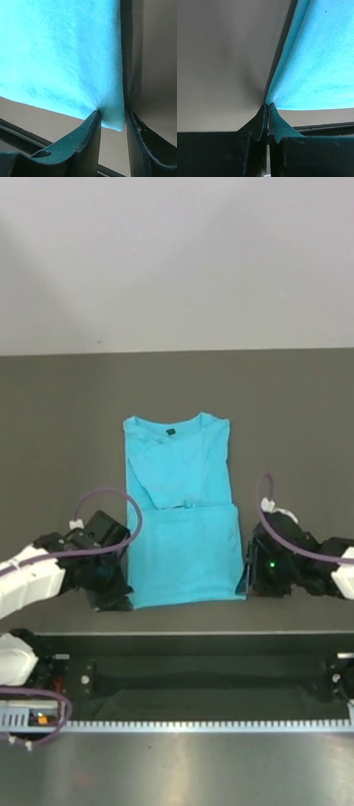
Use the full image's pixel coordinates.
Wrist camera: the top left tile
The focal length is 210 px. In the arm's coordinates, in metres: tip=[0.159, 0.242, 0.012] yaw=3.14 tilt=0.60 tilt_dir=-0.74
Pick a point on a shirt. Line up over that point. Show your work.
Shirt: pixel (40, 32)
Spot straight below the gripper: (113, 114)
Gap right in the image ≈ -0.054 m
Gap up in the image ≈ 0.054 m
Image right, in the arm's axes = (cos(yaw), sin(yaw)) = (cos(3.14), sin(3.14)) = (-1.000, 0.002)
Image up, in the arm's axes = (-sin(yaw), cos(yaw)) = (-0.002, -1.000)
Move = gap right × image right + gap up × image up = -0.054 × (-1.000, 0.002) + 0.054 × (-0.002, -1.000) = (0.054, -0.054) m
Target = tip + move = (0.159, 0.242) + (0.054, -0.054) = (0.213, 0.188) m
Length of the move = √(0.054² + (-0.054)²) = 0.076 m
Lined up to begin with (within 0.02 m)? 0.076 ≥ 0.02, so no
